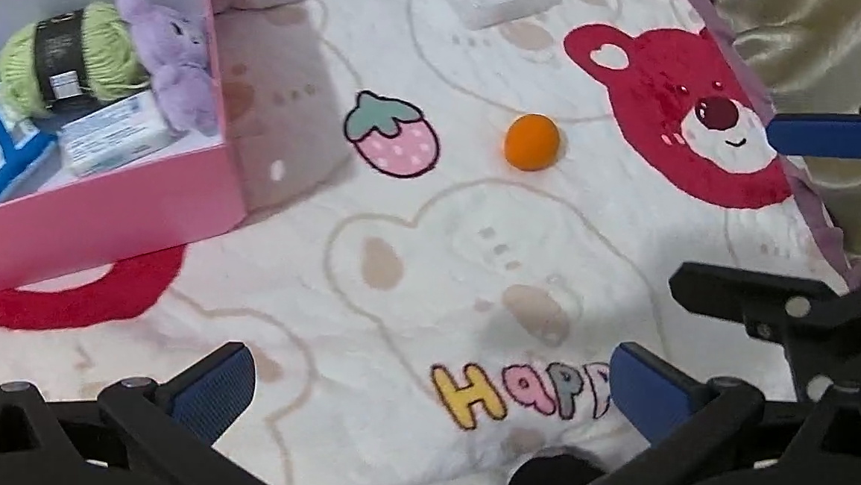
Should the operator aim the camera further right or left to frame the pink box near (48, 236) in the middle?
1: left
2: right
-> 1
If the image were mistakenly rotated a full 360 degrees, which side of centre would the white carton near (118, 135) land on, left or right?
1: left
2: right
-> 1
